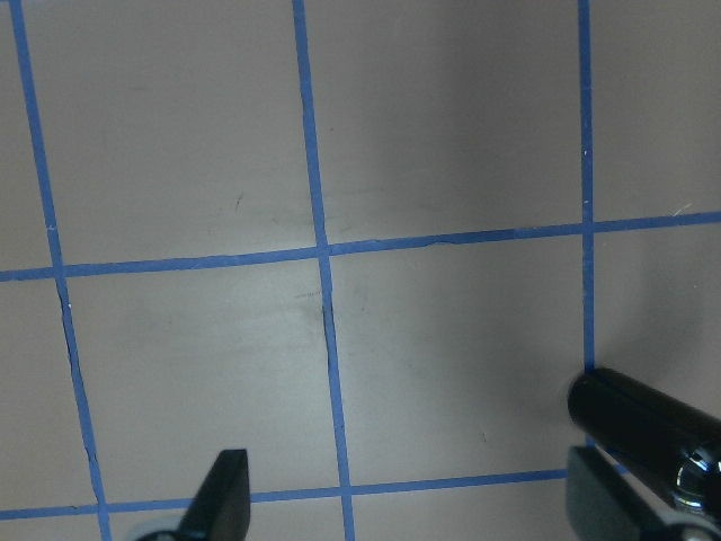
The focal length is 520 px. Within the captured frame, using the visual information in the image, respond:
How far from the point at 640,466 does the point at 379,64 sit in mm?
382

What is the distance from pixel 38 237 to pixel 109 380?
146 mm

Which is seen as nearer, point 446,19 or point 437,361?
point 446,19

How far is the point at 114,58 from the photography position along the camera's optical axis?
0.445 metres

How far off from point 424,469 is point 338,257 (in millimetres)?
223

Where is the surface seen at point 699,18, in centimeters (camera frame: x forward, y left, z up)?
(44.2, -28.5, 21.5)

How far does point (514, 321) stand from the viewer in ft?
1.587

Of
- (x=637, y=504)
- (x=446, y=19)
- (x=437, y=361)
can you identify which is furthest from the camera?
(x=437, y=361)

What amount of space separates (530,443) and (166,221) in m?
0.400

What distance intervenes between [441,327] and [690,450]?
0.212 metres

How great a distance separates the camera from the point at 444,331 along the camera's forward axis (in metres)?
0.485

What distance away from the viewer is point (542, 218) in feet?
1.537

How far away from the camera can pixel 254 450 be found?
503 mm

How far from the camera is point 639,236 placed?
1.547ft

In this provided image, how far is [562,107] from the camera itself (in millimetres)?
453

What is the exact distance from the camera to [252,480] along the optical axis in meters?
0.508

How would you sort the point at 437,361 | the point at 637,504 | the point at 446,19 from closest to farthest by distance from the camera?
the point at 637,504
the point at 446,19
the point at 437,361

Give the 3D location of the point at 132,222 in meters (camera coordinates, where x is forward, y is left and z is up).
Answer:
(0.467, 0.209, 0.042)

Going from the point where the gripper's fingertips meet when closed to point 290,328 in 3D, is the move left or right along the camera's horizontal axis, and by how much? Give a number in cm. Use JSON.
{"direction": "left", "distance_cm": 8.2}

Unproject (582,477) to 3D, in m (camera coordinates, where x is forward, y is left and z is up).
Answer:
(0.135, -0.056, -0.054)

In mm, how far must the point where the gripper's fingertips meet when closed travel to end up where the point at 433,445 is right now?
364

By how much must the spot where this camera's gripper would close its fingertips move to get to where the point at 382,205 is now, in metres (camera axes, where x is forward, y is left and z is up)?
(0.306, -0.003, 0.116)

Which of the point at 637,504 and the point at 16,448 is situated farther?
the point at 16,448

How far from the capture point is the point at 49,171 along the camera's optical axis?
1.508 feet

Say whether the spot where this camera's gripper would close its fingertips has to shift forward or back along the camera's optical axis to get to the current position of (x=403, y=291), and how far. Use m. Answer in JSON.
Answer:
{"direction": "forward", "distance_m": 0.318}

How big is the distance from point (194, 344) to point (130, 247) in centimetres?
10.5
